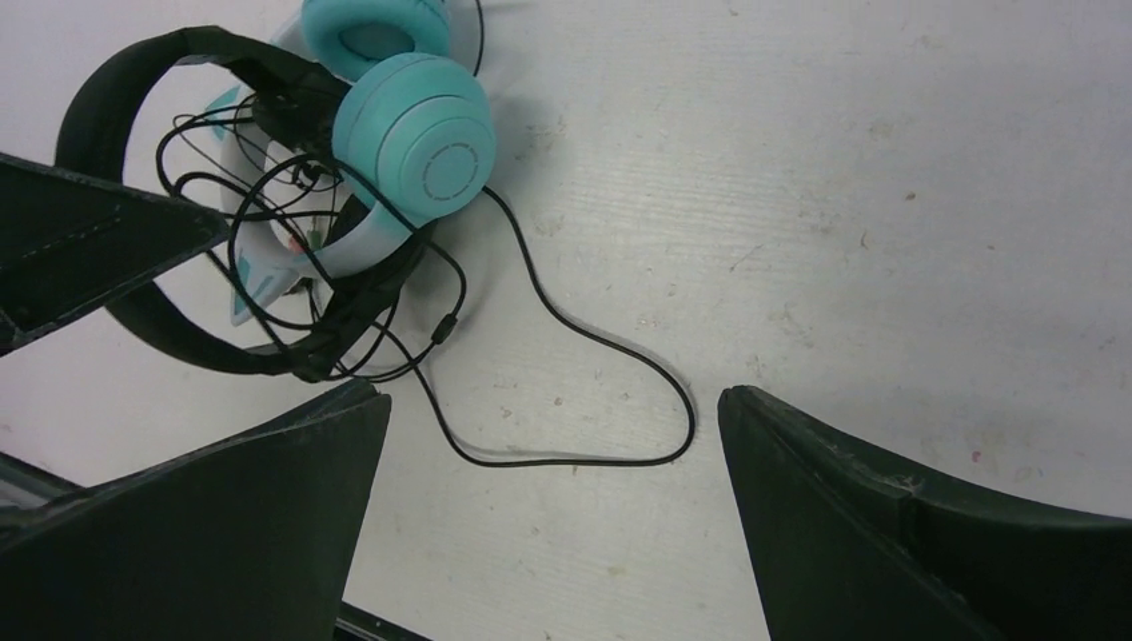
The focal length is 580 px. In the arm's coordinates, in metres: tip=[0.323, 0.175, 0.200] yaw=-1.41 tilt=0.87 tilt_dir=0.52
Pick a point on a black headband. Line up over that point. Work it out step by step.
Black headband: pixel (268, 67)
Going straight down, the gripper lands at: (684, 328)
Error right in the picture ≈ -0.192 m
Error up in the picture ≈ 0.133 m
Picture right, in the arm's axes = (cos(yaw), sin(yaw)) = (cos(-1.41), sin(-1.41)) = (0.160, -0.987)
Picture up, in the arm's axes = (-sin(yaw), cos(yaw)) = (0.987, 0.160)
Move = error right * picture right + error up * picture up = -0.192 * (0.160, -0.987) + 0.133 * (0.987, 0.160) = (0.101, 0.211) m
New position = tip + move = (0.323, 0.175) + (0.101, 0.211) = (0.424, 0.386) m
Distance to move = sqrt(0.101^2 + 0.211^2) = 0.234 m
Lined up before the move (within 0.02 m)? 0.234 >= 0.02, so no
